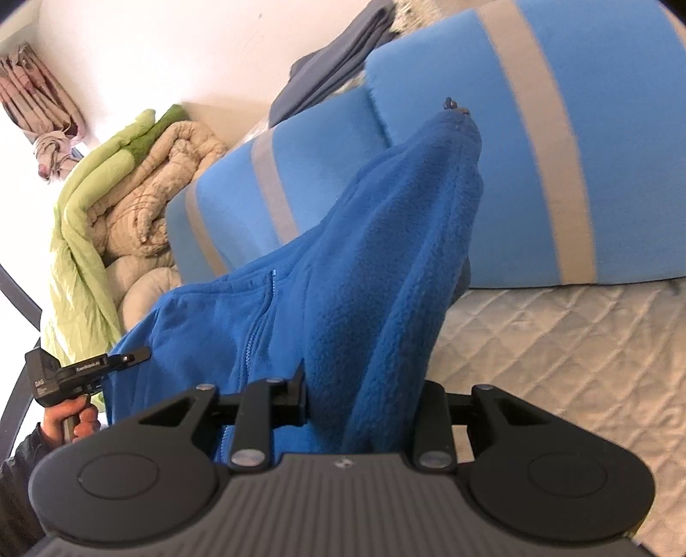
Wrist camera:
(1) Less than 40 centimetres between the lens and the spot at (559, 391)?
(A) Yes (B) No
Solution: (A)
(2) The striped cushions @ (536, 150) is how far from the spot at (204, 397)?
(A) 59.2 centimetres (B) 33.2 centimetres
Solution: (B)
(3) When you look at this picture and think about how far things are from the camera, which would you say is nearer, the spot at (349, 365) or the spot at (410, 32)?
(A) the spot at (349, 365) (B) the spot at (410, 32)
Solution: (A)
(4) does the spot at (288, 186) exceed 30 centimetres in distance from the camera
(A) No (B) Yes
Solution: (B)
(5) Tell me the distance from the viewpoint to the striped cushions @ (536, 150).
(A) 40.4 centimetres (B) 25.1 centimetres (C) 15.6 centimetres (D) 9.7 centimetres
Solution: (B)
(6) Tell which is farther away: the spot at (368, 332) or the spot at (422, 118).
(A) the spot at (422, 118) (B) the spot at (368, 332)
Solution: (A)
(7) distance camera the spot at (204, 397)
(A) 1.8 centimetres (B) 3.8 centimetres (C) 8.0 centimetres
Solution: (C)
